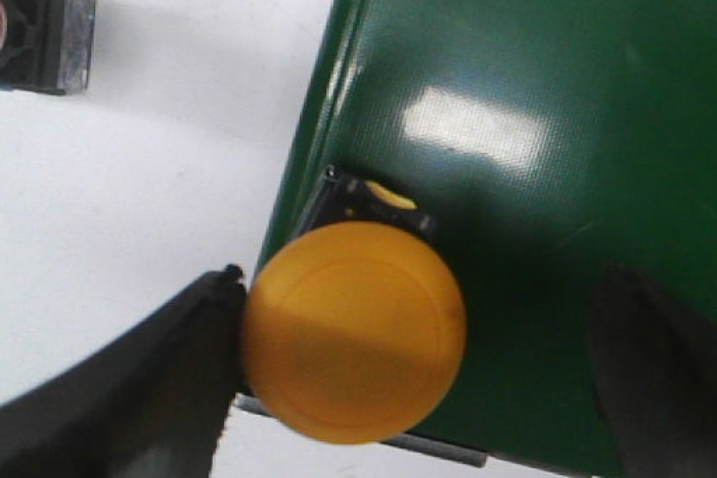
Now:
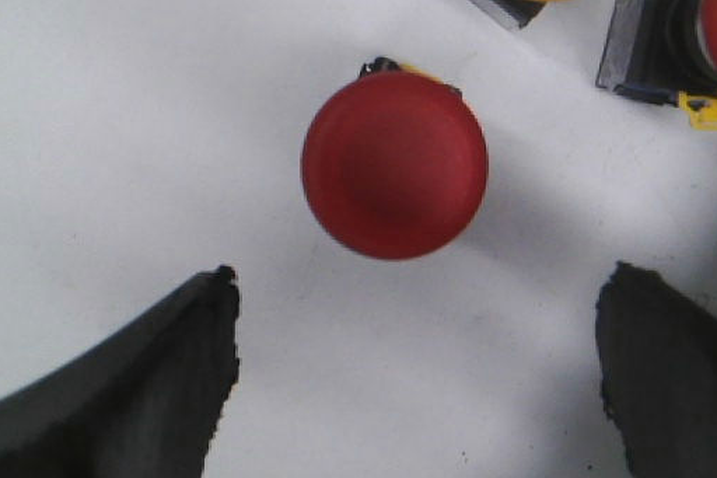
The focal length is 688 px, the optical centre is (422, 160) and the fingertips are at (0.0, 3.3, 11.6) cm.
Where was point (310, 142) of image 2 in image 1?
out of view
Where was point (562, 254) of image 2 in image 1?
[237, 103]
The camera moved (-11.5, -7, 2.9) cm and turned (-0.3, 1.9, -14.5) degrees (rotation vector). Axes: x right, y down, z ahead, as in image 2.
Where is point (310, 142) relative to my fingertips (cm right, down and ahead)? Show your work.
Same point in image 1: out of view, so can't triangulate
Depth: about 13.9 cm
Right of the camera = (x - centre x) * depth / focal length = (310 - 422) * 13.9 / 688 = -2.3 cm
Down from the camera = (y - centre y) * depth / focal length = (142 - 160) * 13.9 / 688 = -0.4 cm
Offset = (right, down, depth) - fingertips = (-2.3, -0.4, 13.9) - (0.0, 3.3, 11.6) = (-2.3, -3.7, 2.3) cm
Between the fingers? no
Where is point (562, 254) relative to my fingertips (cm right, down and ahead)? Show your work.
Same point in image 1: (237, 103)
Lens distortion: small
Without the rotation = (237, 103) rotated by (0.3, -1.9, 14.5) degrees = (233, 51)
Parallax in x = 233 - 562 = -329 px
Pixels from centre = 233 - 422 = -189 px
Depth = (focal length * move right - pixels from centre * move ahead) / parallax = (688 * (-11.5) - (-189) * 2.9) / (-329) = (-7912 - (-548.1)) / (-329) = -7363.9 / (-329) = 22.4 cm
Right of the camera = (x - centre x) * depth / focal length = (562 - 422) * 22.4 / 688 = 4.6 cm
Down from the camera = (y - centre y) * depth / focal length = (254 - 160) * 22.4 / 688 = 3.1 cm
Offset = (right, down, depth) - fingertips = (4.6, 3.1, 22.4) - (0.0, 3.3, 11.6) = (4.6, -0.2, 10.8) cm
Between the fingers? no
